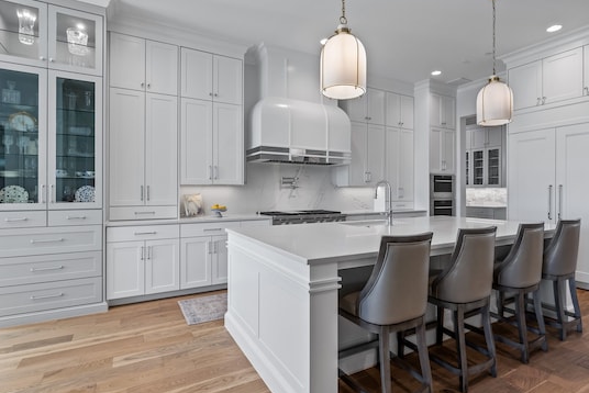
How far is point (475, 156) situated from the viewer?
6.75 metres

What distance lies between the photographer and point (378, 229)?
2.53 meters

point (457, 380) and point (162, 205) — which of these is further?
point (162, 205)

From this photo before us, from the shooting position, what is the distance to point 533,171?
411 cm

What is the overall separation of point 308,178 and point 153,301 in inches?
103

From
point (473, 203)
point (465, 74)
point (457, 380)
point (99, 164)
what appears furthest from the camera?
point (473, 203)

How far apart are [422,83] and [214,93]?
11.7 ft

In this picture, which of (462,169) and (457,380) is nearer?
(457,380)

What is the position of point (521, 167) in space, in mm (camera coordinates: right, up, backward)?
(3051, 392, -4239)

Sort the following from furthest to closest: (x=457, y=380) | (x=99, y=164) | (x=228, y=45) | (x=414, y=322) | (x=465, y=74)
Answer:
(x=465, y=74) > (x=228, y=45) > (x=99, y=164) > (x=457, y=380) > (x=414, y=322)

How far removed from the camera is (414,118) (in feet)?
18.8

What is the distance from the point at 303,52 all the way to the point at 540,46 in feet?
9.86

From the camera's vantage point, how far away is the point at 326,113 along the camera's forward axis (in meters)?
4.54

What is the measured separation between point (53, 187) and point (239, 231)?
191cm

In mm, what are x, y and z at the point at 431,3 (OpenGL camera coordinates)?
(1361, 1915, -3163)

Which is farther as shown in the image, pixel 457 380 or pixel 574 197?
pixel 574 197

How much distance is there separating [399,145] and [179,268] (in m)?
3.94

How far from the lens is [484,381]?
198 cm

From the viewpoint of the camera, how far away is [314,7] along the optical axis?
3311 mm

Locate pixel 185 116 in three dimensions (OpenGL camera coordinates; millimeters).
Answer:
(-1265, 935, -3948)

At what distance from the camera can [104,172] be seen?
3339mm

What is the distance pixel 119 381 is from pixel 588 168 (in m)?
4.91

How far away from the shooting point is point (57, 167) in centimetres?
320
